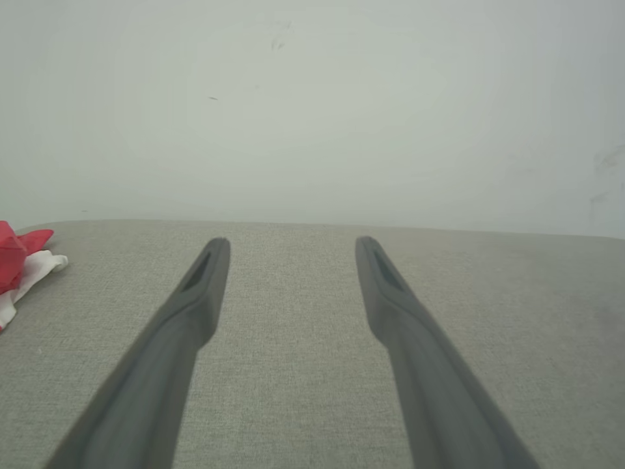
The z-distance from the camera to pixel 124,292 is 31 cm.
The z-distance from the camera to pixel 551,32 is 56 cm.
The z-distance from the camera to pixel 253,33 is 51 cm.
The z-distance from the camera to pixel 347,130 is 60 cm.
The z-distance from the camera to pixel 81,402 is 21 cm.
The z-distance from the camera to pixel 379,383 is 25 cm.
